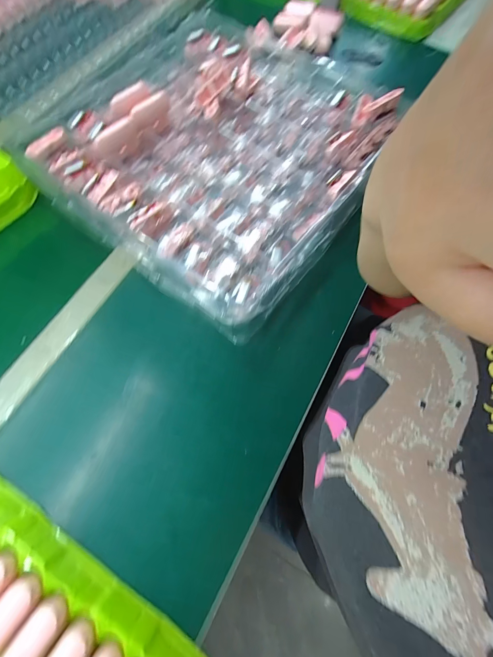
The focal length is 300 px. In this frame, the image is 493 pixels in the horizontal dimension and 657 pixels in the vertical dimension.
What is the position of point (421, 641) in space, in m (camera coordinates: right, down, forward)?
(0.084, 0.151, 0.142)

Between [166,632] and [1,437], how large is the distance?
26.0cm

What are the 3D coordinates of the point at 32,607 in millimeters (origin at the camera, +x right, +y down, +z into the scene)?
(-184, 240, 254)

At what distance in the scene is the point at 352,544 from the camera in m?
0.185

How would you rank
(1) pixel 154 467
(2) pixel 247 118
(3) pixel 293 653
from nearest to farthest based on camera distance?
(1) pixel 154 467 → (2) pixel 247 118 → (3) pixel 293 653

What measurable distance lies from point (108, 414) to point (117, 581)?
161mm

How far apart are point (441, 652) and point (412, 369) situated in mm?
146

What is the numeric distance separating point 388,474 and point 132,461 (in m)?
0.257

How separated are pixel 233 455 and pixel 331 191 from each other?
1.220ft

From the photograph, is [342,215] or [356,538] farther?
[342,215]

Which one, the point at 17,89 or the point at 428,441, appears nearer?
the point at 428,441

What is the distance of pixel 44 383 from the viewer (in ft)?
1.153

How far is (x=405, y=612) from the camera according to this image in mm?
151

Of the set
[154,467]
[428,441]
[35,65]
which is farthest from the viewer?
[35,65]

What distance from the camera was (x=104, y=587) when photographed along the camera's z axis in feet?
0.931

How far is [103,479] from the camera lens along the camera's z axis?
0.315 m

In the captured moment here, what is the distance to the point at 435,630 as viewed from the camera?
0.459 ft

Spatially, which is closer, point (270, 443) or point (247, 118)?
point (270, 443)

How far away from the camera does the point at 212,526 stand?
30.7 cm

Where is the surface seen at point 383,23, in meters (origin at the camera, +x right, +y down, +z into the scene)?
(0.268, -0.597, 0.579)

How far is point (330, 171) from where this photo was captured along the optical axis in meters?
0.433

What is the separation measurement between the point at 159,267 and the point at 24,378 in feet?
0.689

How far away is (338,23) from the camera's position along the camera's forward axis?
558 millimetres
